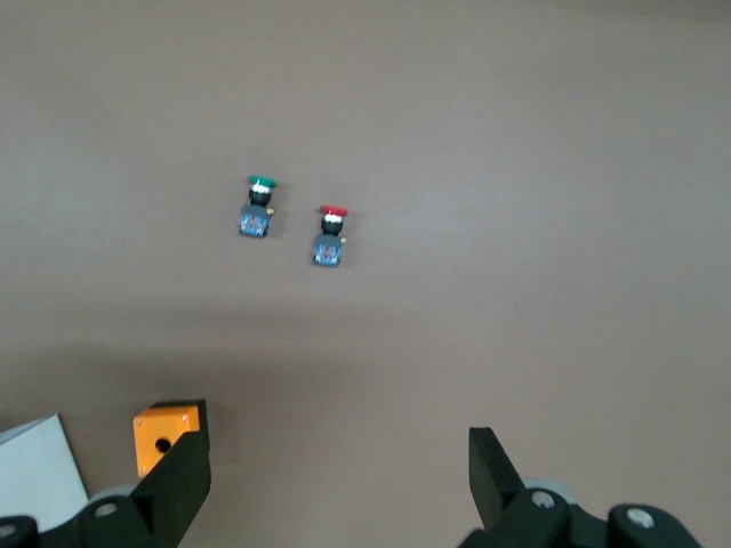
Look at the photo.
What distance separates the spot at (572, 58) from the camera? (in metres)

0.598

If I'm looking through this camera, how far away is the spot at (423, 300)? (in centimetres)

61.9

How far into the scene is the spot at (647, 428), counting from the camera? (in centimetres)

63.1

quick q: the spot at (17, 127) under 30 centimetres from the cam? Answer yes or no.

No.

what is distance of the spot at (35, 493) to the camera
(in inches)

21.3

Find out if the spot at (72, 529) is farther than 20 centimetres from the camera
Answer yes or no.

No.

